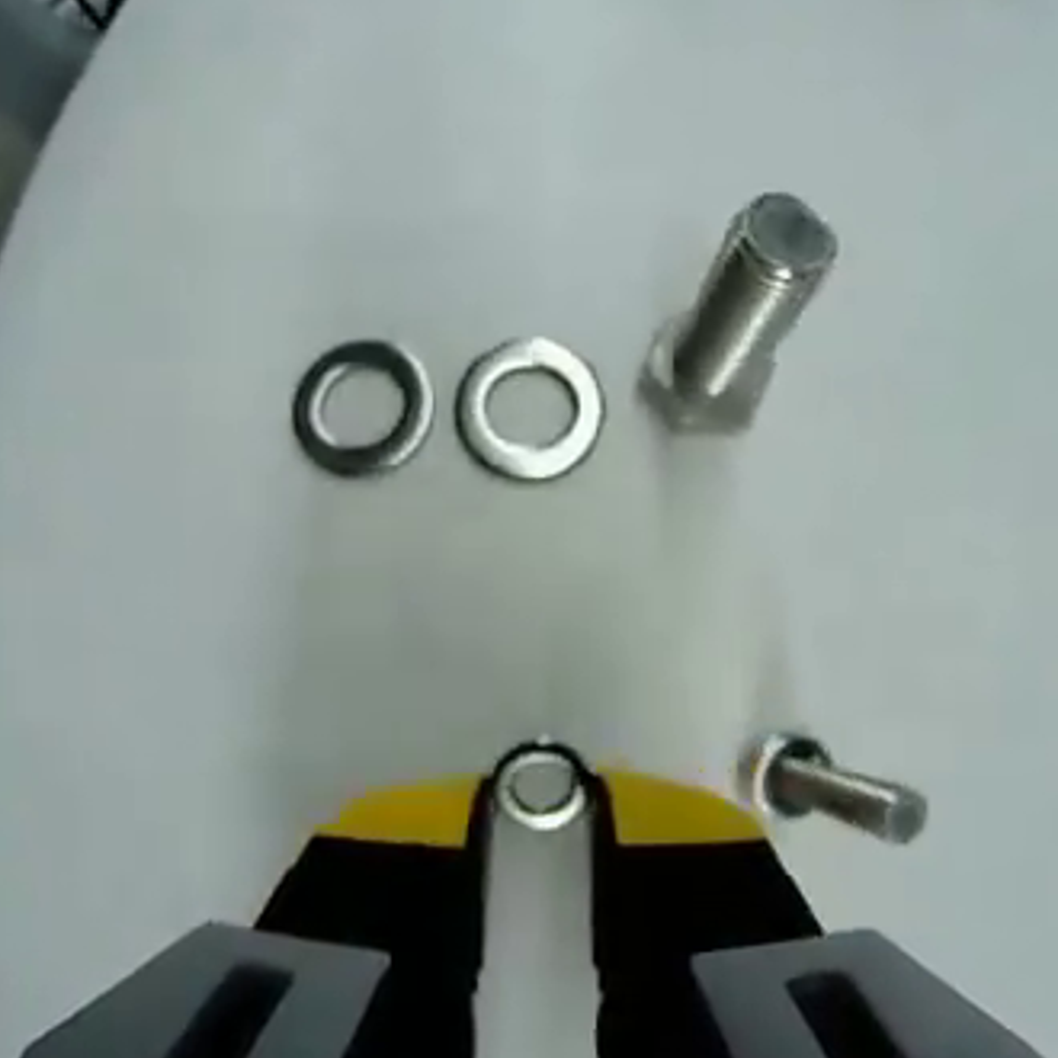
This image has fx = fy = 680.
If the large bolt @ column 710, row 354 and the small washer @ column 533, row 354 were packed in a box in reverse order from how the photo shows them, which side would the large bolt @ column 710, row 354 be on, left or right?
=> Left
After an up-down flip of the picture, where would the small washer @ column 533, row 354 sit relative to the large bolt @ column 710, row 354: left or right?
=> Left
